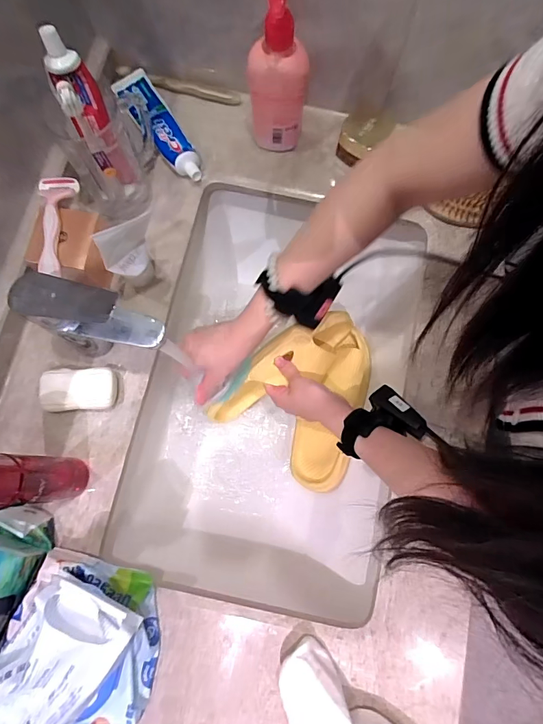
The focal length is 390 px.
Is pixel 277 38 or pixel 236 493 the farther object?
pixel 236 493

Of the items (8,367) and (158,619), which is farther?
(8,367)

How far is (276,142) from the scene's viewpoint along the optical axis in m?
0.545

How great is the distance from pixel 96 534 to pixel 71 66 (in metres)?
0.481

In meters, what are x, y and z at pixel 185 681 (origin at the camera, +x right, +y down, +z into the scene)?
(-0.090, 0.335, 0.397)

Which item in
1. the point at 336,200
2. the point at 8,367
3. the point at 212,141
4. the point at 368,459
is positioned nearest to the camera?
the point at 336,200

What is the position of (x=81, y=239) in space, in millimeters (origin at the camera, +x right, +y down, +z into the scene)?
(-211, -136, 450)

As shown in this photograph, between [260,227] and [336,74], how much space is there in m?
0.215

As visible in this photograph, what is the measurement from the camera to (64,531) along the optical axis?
433 millimetres

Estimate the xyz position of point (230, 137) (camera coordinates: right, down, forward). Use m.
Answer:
(-0.057, -0.310, 0.561)

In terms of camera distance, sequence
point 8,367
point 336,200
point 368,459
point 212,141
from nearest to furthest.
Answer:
point 336,200, point 368,459, point 8,367, point 212,141

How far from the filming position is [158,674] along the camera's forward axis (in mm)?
395

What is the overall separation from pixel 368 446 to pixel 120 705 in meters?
0.343

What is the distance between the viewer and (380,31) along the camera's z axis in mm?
462

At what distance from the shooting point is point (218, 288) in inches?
26.40

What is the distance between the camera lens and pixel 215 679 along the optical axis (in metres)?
0.400

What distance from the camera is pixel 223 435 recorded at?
2.055ft

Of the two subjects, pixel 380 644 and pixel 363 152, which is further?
pixel 363 152

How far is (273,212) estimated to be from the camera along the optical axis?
23.88 inches

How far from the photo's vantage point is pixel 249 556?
0.531m

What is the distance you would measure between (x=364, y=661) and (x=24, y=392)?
0.487 m

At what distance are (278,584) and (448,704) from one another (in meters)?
0.216

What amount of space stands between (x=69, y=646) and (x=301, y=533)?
318 millimetres
